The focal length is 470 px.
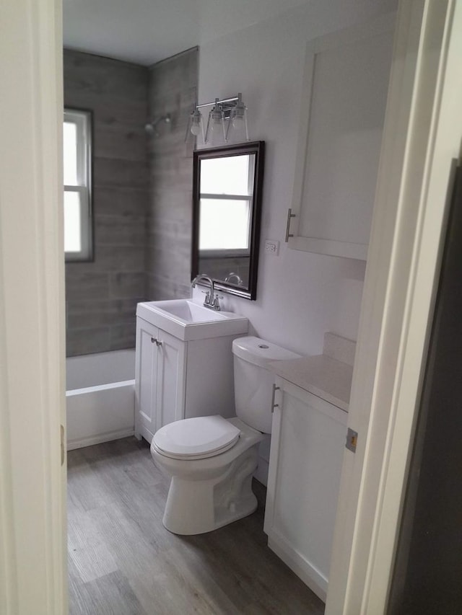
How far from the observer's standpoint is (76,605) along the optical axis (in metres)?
1.76

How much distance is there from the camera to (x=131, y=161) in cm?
368

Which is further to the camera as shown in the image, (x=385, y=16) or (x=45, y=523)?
(x=385, y=16)

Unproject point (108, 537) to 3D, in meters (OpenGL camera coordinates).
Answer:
(-0.56, -1.05, -2.14)

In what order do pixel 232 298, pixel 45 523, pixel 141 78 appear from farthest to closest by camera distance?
pixel 141 78
pixel 232 298
pixel 45 523

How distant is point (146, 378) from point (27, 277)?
2.22 meters

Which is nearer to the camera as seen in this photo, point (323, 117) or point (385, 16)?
point (385, 16)

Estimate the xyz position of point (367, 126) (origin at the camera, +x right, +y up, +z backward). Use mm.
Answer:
(452, 599, -1547)

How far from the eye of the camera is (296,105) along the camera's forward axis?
2256 millimetres

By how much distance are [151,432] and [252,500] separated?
2.56ft

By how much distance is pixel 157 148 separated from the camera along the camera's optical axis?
358cm

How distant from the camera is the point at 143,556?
2.04m

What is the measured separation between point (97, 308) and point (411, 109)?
310 centimetres

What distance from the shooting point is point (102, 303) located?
3.75m

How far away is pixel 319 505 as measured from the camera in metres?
1.80

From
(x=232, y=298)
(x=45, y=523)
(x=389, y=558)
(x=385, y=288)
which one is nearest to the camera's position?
(x=45, y=523)

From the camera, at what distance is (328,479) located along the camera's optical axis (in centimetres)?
175

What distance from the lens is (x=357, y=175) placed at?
5.22ft

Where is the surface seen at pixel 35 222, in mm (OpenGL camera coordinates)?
(-305, 133, -729)

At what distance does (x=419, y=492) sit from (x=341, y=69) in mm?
1377

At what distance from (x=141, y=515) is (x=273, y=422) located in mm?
870

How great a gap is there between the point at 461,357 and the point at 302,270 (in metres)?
1.24

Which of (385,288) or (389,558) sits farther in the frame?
(389,558)
